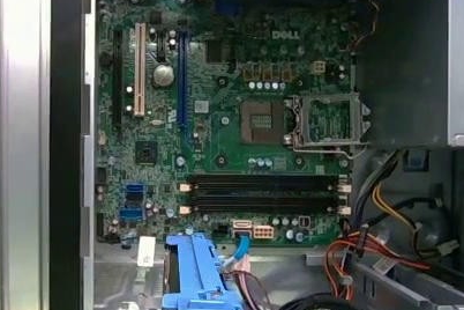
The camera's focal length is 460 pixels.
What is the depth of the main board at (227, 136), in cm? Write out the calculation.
Real size ≈ 22.4 cm
Opposite edges: (227, 240), (229, 2)
Apparent size = √((229 - 227)² + (240 - 2)²) = 238 px
Depth = focal length · real size / apparent size = 460 · 22.4 / 238 = 43.3 cm
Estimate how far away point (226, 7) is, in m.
0.427
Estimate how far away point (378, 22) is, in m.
0.401
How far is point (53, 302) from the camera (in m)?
0.280
